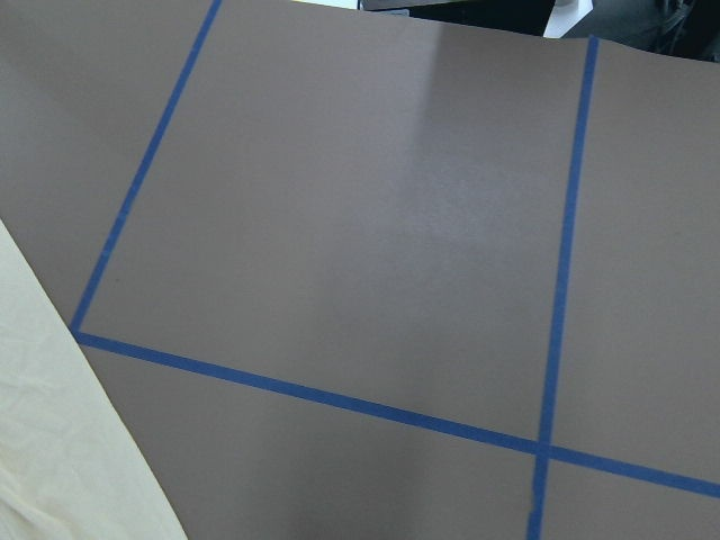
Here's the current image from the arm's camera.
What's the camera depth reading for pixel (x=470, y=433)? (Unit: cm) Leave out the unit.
40.1
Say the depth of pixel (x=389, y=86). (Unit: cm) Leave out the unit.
51.7
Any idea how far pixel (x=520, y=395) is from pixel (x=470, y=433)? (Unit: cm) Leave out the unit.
4.9
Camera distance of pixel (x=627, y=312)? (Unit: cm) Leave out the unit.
42.6
